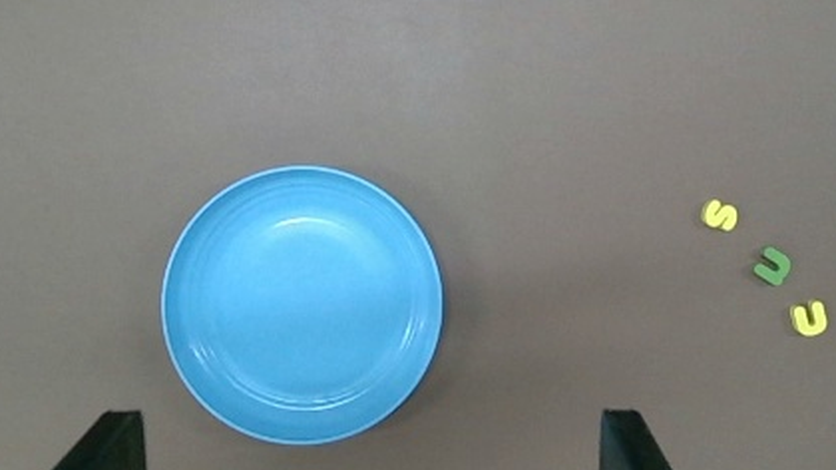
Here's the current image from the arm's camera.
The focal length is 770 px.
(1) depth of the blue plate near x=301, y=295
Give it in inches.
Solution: 22.3 inches
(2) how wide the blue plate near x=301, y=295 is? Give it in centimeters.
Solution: 19.7 centimeters
